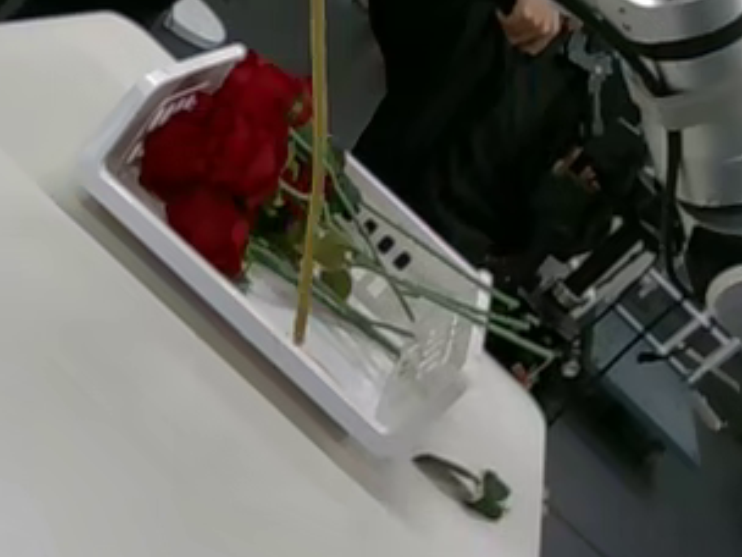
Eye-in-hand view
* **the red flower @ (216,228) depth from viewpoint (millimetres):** 804
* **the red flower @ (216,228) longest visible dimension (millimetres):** 76
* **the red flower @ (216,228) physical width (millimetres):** 49
